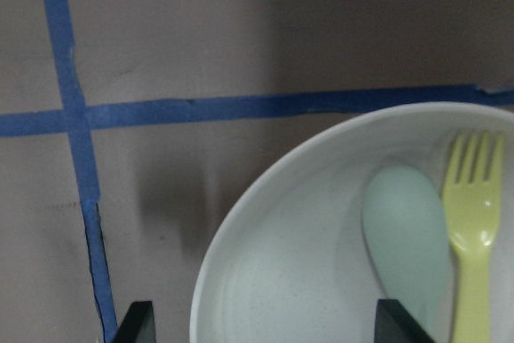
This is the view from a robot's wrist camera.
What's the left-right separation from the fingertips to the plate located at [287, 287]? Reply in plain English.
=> The left-right offset of the plate located at [287, 287] with respect to the end effector is 14 millimeters to the right.
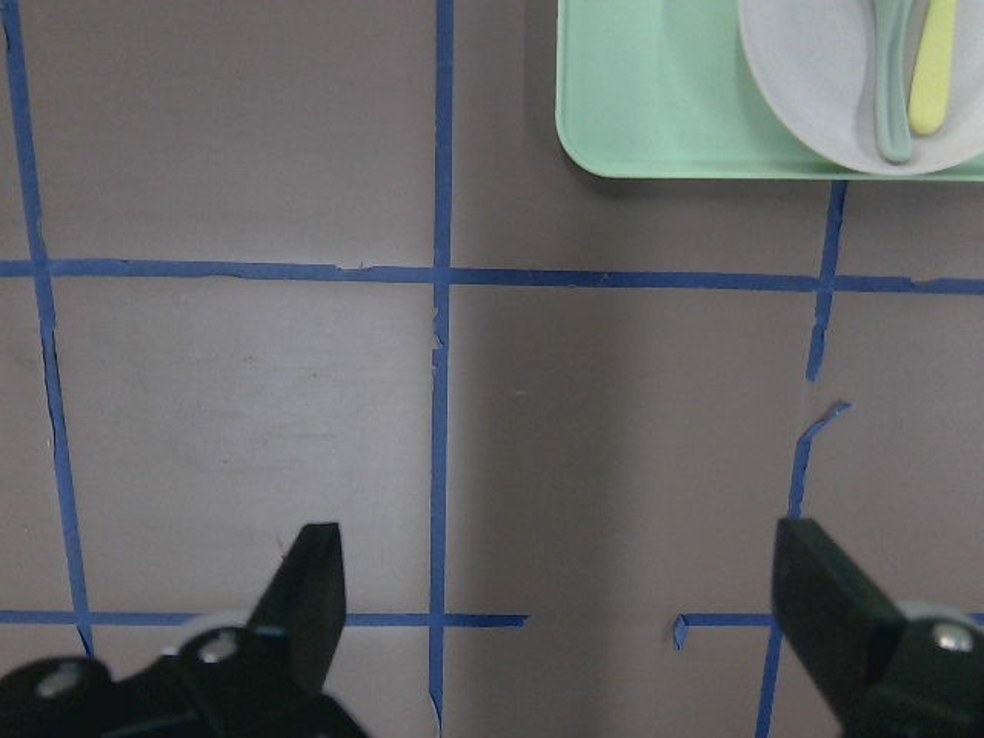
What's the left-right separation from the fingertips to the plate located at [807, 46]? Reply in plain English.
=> The left-right offset of the plate located at [807, 46] with respect to the end effector is 155 millimeters to the right.
